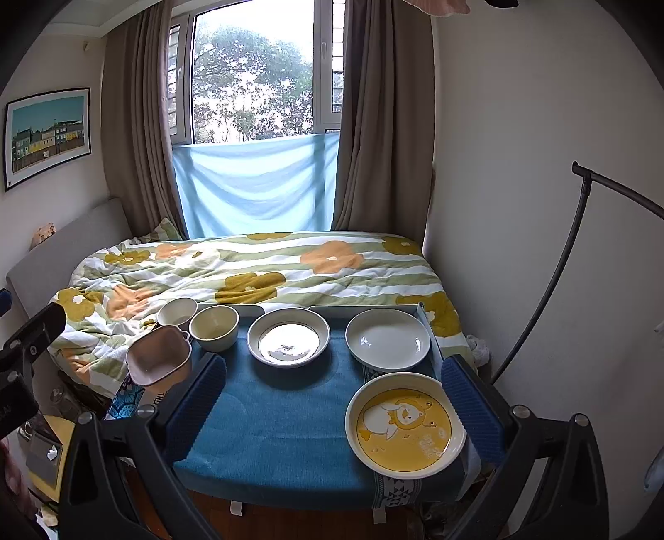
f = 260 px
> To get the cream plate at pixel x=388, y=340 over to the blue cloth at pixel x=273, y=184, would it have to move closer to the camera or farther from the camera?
Farther
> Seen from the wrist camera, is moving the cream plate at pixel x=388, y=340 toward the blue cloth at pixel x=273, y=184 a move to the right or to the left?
Left
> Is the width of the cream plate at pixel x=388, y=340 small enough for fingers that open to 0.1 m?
No
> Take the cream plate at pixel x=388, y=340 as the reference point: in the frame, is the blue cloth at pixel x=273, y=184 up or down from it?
Up
